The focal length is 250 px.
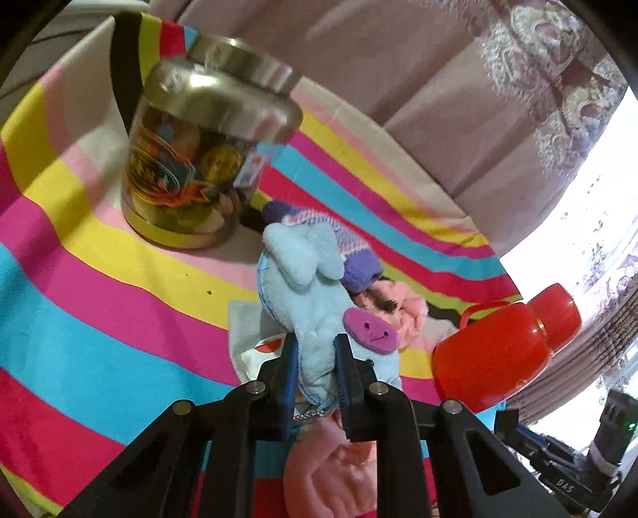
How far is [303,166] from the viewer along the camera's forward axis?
1.320 ft

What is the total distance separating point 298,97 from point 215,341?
1.420ft

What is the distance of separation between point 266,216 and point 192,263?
8.3 cm

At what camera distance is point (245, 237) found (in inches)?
9.93

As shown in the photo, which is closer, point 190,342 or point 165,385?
point 165,385

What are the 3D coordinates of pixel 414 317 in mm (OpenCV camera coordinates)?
(114, 51, 269)

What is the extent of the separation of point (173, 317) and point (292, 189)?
0.282 metres

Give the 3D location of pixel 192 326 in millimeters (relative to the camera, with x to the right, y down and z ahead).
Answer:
(-90, 39, 160)

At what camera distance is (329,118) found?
406 millimetres

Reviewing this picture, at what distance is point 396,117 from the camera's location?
428mm

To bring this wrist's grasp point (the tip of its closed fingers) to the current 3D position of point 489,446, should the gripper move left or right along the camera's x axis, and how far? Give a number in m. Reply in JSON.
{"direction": "right", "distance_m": 0.049}

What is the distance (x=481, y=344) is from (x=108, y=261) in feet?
1.320

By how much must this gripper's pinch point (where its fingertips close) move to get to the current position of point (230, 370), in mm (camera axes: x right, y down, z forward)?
(-61, 34, 27)

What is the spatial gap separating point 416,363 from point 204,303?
0.266m

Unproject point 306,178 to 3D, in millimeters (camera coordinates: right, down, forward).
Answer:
(-17, -165, 404)

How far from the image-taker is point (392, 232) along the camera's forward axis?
20.24 inches

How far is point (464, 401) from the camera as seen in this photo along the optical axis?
249 mm

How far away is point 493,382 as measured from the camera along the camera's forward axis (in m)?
0.225

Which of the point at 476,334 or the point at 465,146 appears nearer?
the point at 476,334

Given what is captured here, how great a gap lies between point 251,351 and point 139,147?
0.166 m

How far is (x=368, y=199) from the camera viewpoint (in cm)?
48.5

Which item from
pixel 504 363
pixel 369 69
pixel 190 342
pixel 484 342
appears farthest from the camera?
pixel 369 69

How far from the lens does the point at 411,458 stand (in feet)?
0.143

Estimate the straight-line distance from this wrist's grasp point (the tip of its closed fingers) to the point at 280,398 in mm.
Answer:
61

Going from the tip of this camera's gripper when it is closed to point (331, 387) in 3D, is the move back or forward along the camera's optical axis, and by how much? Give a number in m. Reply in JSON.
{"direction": "back", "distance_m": 0.026}

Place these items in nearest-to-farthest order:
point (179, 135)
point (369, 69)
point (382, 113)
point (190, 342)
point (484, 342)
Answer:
point (179, 135) < point (190, 342) < point (484, 342) < point (369, 69) < point (382, 113)

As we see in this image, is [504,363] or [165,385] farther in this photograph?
[504,363]
